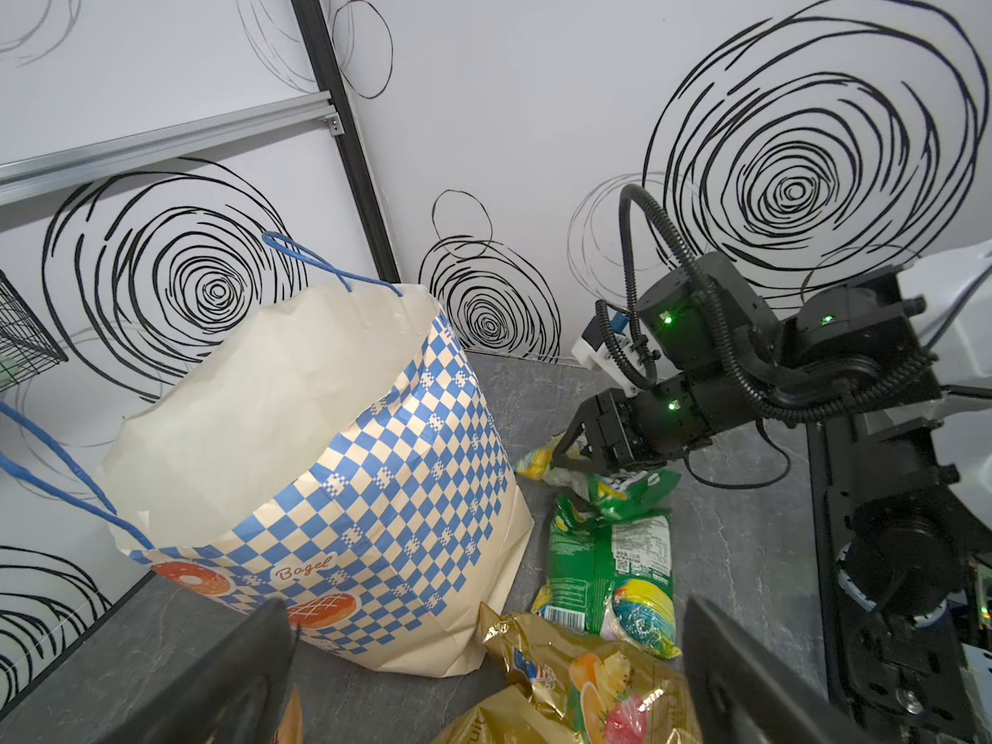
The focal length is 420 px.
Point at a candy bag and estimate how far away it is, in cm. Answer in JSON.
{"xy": [606, 590], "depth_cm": 37.7}
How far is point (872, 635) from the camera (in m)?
0.33
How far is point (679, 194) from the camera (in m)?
0.55
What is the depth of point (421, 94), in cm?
63.8
